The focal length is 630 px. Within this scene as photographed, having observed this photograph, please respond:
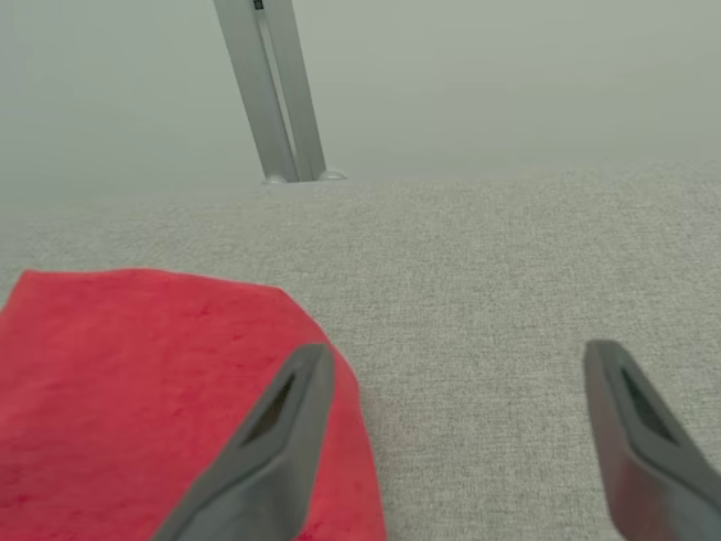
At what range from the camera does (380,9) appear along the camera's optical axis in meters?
0.663

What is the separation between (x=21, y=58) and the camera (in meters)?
0.748

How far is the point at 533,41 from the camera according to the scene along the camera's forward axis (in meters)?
0.654

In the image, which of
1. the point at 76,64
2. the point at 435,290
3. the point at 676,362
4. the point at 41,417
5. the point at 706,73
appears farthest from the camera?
the point at 76,64

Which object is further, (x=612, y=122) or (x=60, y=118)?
(x=60, y=118)

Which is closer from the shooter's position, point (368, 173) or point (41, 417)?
point (41, 417)

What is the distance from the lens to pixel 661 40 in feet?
2.075

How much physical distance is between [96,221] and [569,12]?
0.488 meters

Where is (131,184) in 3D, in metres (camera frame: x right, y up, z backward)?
(-0.277, 0.103, -0.815)

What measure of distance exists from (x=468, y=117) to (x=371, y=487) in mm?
575

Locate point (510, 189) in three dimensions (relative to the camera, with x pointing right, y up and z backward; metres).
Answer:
(0.098, 0.052, -0.408)

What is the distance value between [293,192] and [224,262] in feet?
0.344

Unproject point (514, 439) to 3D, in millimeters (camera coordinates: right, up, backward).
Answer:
(57, -63, -226)

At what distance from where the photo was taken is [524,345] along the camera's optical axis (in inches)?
10.51

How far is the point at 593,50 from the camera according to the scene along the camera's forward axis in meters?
0.649

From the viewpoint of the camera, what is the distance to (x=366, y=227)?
379 millimetres

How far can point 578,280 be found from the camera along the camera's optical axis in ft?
0.987

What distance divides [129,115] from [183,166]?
7.9 centimetres

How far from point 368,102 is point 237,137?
0.162 meters

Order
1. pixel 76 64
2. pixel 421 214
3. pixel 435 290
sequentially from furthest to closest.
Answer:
pixel 76 64 > pixel 421 214 > pixel 435 290

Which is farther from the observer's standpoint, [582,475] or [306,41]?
[306,41]

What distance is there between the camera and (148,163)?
79.9cm

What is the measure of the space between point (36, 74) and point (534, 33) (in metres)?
0.551
